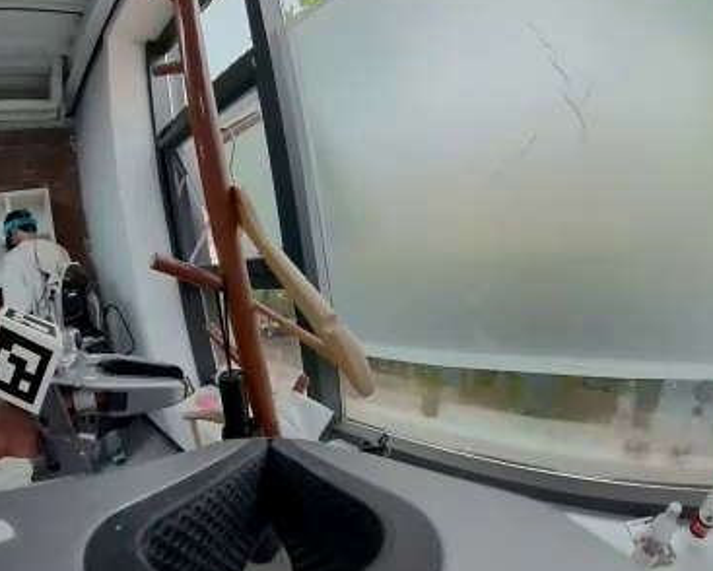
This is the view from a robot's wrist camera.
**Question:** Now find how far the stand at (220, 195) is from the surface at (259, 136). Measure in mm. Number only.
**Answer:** 976

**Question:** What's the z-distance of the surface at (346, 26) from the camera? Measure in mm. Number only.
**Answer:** 798

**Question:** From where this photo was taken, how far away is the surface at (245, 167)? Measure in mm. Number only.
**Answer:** 1172

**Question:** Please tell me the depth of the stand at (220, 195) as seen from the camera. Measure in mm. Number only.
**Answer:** 295

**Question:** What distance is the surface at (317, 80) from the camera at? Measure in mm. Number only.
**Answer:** 909

